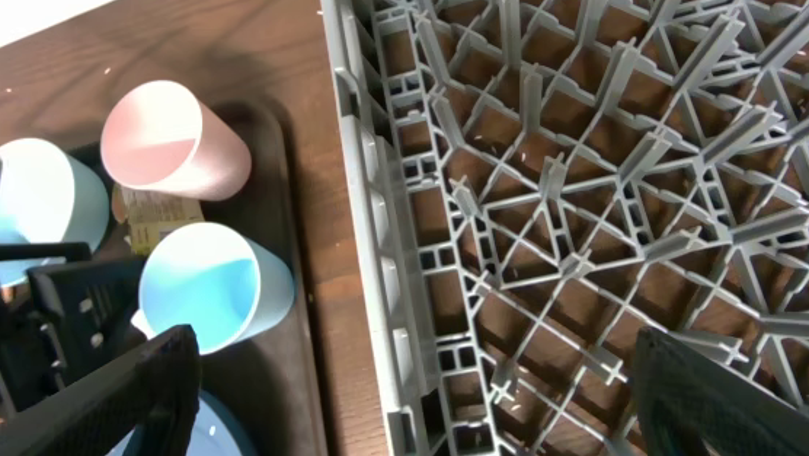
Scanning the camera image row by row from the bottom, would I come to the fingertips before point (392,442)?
No
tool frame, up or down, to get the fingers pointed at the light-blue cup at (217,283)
Down
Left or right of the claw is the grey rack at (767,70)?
Right
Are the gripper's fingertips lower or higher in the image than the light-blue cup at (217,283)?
Lower
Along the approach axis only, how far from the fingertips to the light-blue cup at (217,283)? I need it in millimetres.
205 millimetres
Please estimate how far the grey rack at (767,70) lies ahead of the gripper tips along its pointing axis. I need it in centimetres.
23.8 centimetres
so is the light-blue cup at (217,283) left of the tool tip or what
Yes
